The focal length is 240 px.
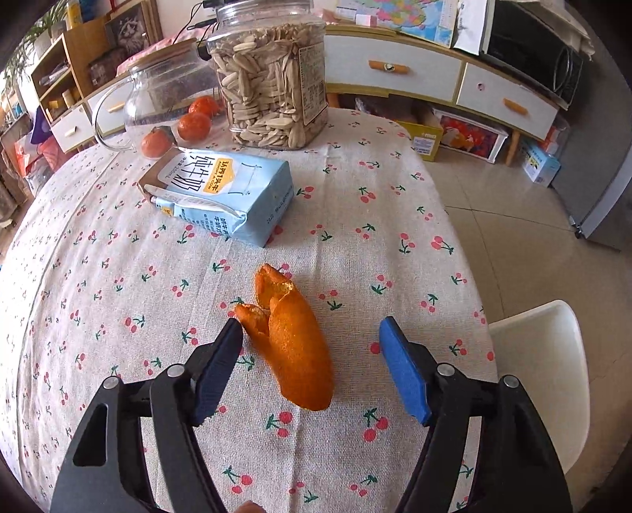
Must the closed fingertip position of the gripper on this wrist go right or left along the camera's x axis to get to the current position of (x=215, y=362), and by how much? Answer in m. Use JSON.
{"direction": "left", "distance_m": 0.035}

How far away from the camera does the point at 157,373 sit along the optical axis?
109 millimetres

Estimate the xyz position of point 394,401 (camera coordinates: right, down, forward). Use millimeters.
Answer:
(42, 70, 102)

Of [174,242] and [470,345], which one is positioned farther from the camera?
[174,242]

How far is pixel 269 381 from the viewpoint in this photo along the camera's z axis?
0.356 feet

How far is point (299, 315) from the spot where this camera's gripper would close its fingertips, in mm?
27

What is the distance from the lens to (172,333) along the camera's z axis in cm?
12.2

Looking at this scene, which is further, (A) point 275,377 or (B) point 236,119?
(B) point 236,119

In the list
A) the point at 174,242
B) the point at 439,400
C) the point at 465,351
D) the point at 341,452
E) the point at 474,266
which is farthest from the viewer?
the point at 474,266

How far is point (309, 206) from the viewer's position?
0.167 m

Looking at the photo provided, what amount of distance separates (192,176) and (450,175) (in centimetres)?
77.2

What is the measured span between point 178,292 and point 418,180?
0.207 metres

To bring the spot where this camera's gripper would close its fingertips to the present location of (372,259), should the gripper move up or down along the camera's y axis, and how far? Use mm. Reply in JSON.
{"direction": "up", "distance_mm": 36}

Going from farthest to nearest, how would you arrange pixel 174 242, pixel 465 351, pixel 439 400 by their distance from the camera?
pixel 174 242, pixel 465 351, pixel 439 400

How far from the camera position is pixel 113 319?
0.125 m

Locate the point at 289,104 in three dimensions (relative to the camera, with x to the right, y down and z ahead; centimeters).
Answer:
(-1.9, -13.3, 17.6)

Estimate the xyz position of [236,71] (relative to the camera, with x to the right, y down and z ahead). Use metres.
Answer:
(-0.061, -0.156, 0.147)

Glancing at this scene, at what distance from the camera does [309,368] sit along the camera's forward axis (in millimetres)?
93

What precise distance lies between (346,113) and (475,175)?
0.698 meters

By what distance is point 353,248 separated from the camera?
149 millimetres

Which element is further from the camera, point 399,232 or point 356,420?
point 399,232

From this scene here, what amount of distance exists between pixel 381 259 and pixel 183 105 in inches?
9.50

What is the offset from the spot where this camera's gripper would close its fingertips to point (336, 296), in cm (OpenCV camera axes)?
(1.4, -1.6, 0.2)

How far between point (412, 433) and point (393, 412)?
1.7cm

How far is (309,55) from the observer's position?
14.5cm

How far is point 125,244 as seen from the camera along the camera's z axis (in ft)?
0.524

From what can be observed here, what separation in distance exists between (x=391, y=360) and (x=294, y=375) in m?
0.043
